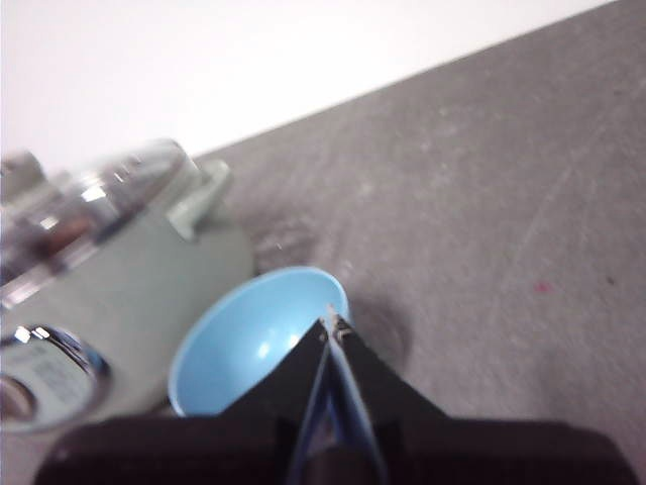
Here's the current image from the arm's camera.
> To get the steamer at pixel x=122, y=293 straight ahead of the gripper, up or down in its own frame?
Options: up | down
down
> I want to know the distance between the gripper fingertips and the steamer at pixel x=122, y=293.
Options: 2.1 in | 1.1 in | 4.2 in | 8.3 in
8.3 in
